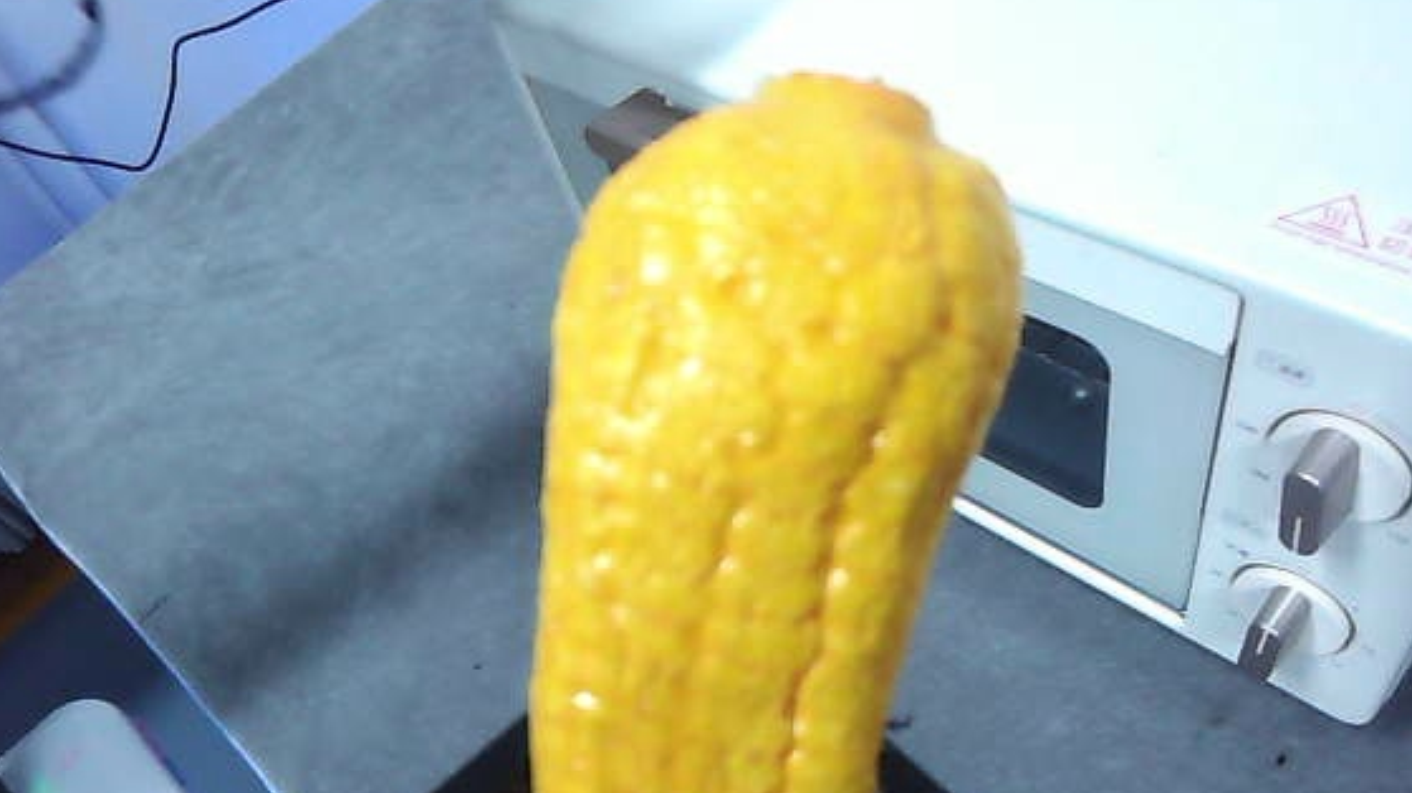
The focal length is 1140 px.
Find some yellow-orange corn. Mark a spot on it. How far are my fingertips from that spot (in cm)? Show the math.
Where the fingertips would meet: at (690, 743), depth ≈ 13.4 cm
Yellow-orange corn: at (764, 551), depth ≈ 8.6 cm
Ahead = object depth − fingertip depth = 8.6 − 13.4 = -4.8 cm
Right of the fingertips ≈ 0.6 cm
Down from the fingertips ≈ -2.4 cm
Straight-line distance = √(ahead² + right² + down²) = √((-4.8)² + 0.6² + (-2.4)²) = 5.4 cm
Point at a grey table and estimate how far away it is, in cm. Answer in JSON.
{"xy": [294, 400], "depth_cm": 63.5}
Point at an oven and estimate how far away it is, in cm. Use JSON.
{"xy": [1180, 77], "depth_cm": 31.1}
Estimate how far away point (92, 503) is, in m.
0.63
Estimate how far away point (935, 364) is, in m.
0.08
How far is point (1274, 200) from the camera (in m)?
0.28
